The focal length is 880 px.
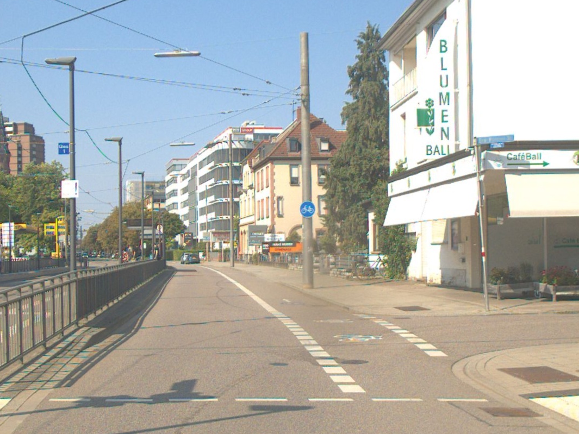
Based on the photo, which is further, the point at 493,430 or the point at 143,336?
the point at 143,336

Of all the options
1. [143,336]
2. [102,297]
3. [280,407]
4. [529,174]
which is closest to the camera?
[280,407]

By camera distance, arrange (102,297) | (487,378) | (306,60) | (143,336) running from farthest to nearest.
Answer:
1. (306,60)
2. (102,297)
3. (143,336)
4. (487,378)

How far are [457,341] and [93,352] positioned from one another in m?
5.67

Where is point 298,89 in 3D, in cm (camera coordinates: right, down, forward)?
(31, -462, 3363)

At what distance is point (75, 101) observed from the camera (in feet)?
52.1

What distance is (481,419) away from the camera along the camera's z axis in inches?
318

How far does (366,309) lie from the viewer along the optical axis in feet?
70.6

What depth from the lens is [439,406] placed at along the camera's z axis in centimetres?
880

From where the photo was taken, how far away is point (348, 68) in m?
60.2

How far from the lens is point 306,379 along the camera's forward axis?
34.3 feet

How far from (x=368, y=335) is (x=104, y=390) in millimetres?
6451

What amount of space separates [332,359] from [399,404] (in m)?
3.22

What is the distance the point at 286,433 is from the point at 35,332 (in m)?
5.34

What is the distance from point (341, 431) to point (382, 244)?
1231 inches

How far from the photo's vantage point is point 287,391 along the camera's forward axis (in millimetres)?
9408

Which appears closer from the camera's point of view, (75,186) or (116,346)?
(116,346)

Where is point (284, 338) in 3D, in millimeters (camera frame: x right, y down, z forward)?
(-98, 1940, 14653)

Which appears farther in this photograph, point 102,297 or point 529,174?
point 529,174

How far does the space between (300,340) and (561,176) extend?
9278 mm

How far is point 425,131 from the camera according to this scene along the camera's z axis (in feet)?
96.8

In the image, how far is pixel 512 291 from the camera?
22830 millimetres

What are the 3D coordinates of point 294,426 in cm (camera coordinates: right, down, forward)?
(4, 174, 763)
